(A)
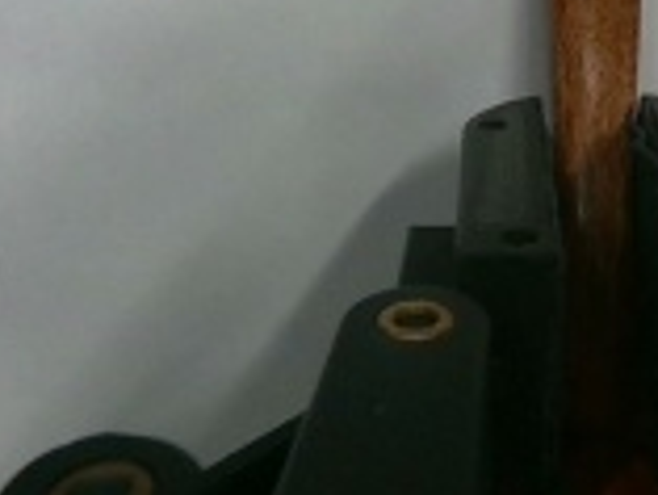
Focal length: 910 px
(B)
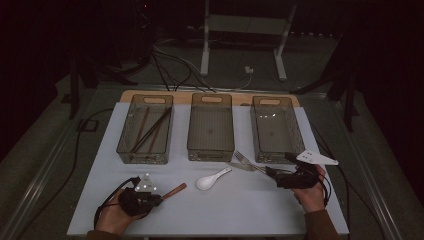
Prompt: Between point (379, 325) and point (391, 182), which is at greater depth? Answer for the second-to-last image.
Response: Point (391, 182)

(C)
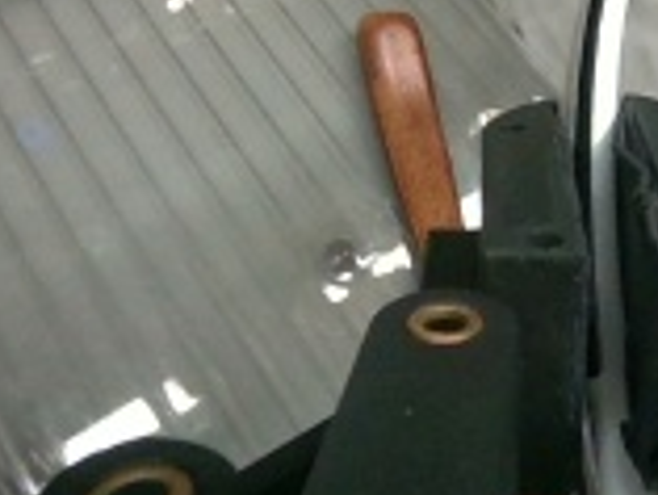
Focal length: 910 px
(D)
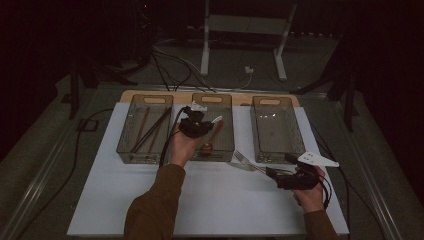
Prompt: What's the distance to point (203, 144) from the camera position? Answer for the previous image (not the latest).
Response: 8.7 inches

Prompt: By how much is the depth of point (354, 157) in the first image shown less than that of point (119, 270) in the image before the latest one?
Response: 3.8 inches

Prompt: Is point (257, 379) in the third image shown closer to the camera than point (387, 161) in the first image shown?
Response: No

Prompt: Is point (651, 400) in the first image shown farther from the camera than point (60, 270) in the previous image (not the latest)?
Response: No

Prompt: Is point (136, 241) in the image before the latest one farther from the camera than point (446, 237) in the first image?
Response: Yes

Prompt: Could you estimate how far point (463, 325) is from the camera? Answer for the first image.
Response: 2.8 inches

